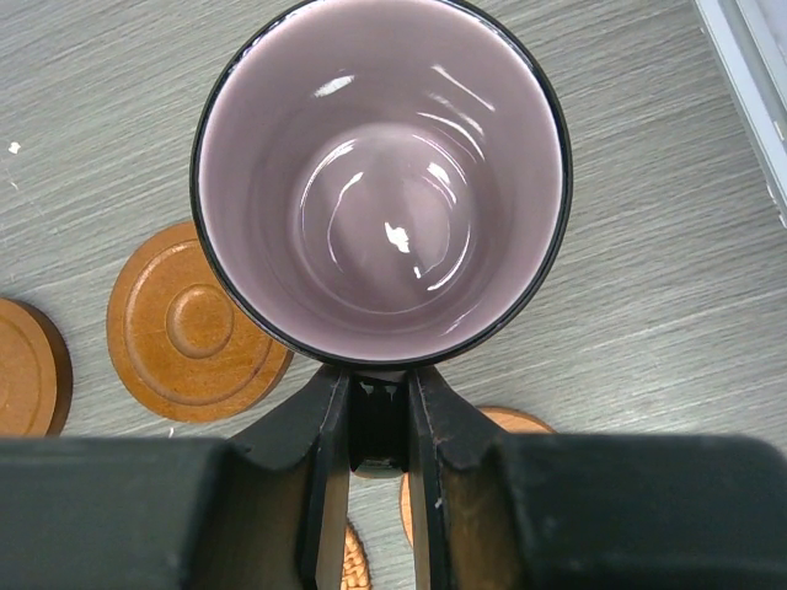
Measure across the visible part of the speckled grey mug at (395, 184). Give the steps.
Real span: about 8.8 cm
Endpoints: (192, 184), (569, 184)
Apparent span = 569 - 192 = 377 px
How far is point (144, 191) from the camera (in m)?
0.281
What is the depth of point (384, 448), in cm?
12.0
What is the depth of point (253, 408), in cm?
25.7
